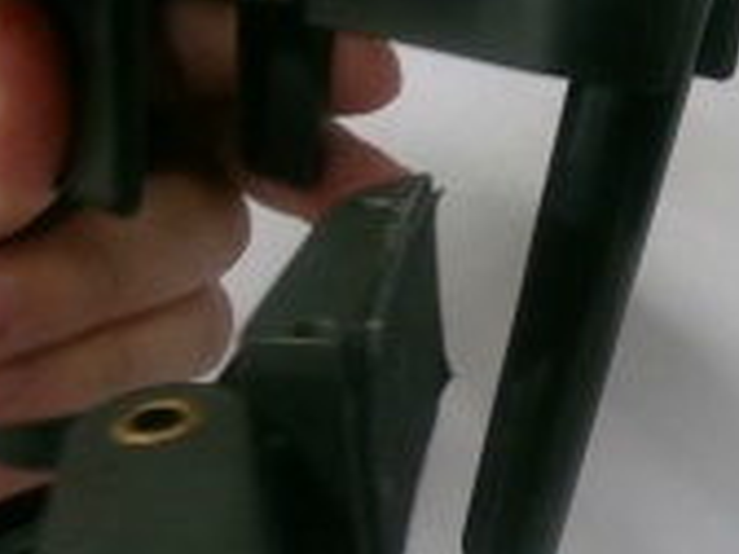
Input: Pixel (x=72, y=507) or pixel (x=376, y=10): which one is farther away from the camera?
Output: Pixel (x=376, y=10)
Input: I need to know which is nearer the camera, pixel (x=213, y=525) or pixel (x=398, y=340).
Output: Pixel (x=213, y=525)
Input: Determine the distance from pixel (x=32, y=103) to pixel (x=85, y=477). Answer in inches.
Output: About 2.5 inches
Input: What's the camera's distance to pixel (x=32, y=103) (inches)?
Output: About 4.9 inches
